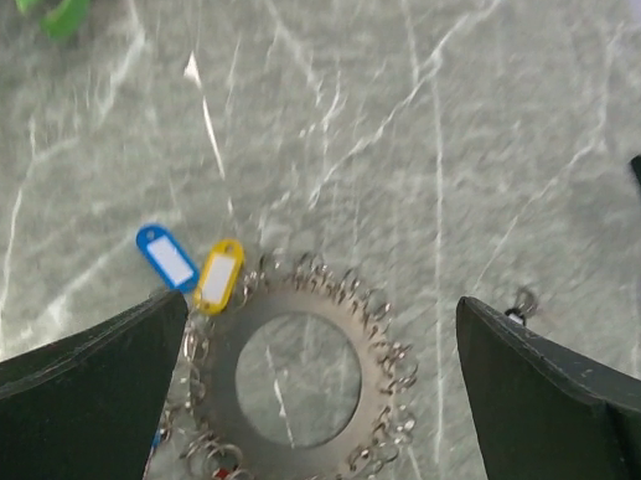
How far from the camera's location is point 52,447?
0.084m

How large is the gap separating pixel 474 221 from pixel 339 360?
0.577ft

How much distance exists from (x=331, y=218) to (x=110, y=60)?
7.35 inches

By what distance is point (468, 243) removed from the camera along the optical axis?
40.3 cm

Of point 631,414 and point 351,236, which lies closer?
point 631,414

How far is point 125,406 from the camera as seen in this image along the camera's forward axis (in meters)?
0.111

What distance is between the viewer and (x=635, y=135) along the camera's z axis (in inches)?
21.56

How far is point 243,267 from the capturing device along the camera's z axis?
0.323 metres

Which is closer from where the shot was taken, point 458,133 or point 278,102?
point 278,102

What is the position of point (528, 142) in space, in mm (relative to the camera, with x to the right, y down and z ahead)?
(205, -97, 471)

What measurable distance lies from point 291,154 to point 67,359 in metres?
0.287

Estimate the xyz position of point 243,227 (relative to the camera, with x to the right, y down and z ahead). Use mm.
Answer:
(-52, -8, 333)

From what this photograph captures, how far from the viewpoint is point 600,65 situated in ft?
1.853

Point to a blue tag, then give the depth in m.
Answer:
[166, 256], 0.304 m

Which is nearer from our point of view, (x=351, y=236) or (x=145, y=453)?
(x=145, y=453)

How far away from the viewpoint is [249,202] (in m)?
0.340

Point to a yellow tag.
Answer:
(217, 274)

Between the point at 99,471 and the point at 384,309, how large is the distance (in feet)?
0.885

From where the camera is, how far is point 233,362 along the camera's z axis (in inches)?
11.93
